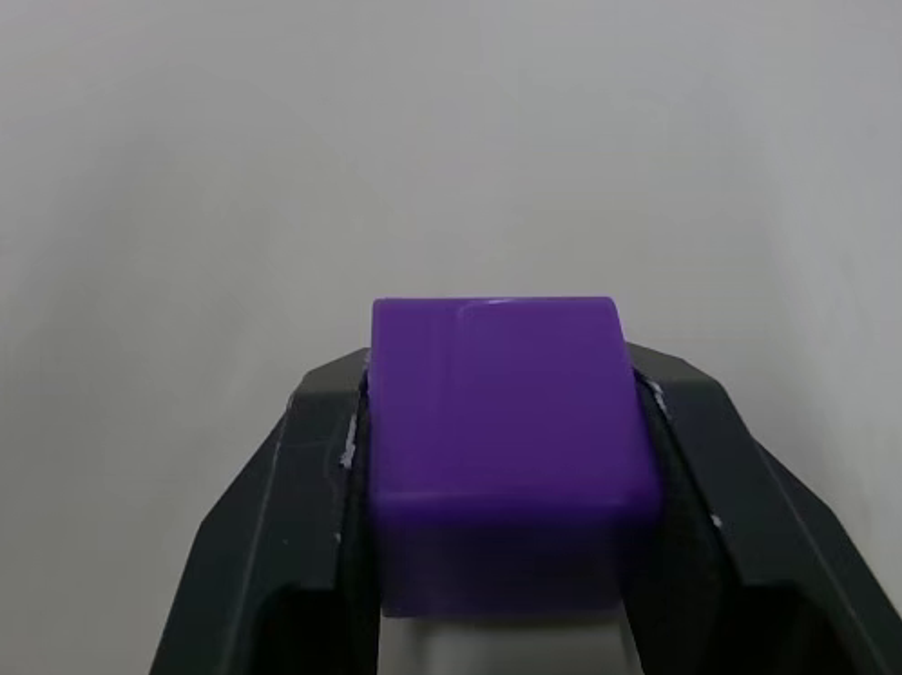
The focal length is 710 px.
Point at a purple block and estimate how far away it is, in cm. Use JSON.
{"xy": [515, 494], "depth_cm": 6.7}
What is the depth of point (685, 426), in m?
0.068
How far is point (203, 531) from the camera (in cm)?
6.2
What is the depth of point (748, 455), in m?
0.065
